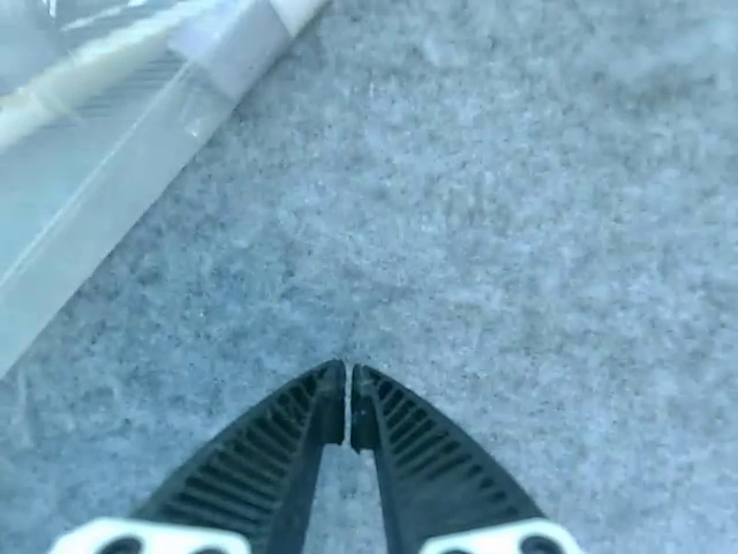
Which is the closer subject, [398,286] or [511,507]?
[511,507]

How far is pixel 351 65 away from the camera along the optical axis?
0.149 meters

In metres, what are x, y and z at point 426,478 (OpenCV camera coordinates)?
(0.007, 0.034, 0.089)

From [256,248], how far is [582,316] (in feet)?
0.289

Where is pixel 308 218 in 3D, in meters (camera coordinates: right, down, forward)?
(-0.020, -0.016, 0.142)

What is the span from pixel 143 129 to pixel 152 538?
11.0cm

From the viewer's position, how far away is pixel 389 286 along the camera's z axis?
138 mm

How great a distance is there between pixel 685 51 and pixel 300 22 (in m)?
0.109

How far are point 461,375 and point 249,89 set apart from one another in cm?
9.9

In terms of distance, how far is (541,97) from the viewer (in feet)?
0.475

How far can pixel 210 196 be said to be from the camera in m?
0.144

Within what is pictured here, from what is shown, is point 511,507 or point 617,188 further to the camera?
point 617,188

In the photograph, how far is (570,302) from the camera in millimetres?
135

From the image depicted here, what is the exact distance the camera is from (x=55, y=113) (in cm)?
14.5

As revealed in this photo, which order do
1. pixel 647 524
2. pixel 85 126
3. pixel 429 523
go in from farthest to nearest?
pixel 85 126 > pixel 647 524 > pixel 429 523

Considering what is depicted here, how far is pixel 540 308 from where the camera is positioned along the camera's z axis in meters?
0.135

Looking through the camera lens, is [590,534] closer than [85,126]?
Yes

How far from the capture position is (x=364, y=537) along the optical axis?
0.126 meters

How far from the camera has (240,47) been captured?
14.9cm

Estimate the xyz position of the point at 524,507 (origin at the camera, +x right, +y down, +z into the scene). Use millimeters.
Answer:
(22, 36, 82)

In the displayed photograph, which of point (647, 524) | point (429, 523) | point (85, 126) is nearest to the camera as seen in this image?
point (429, 523)

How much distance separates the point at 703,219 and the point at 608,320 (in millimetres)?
37

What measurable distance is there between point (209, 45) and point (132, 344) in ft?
0.282
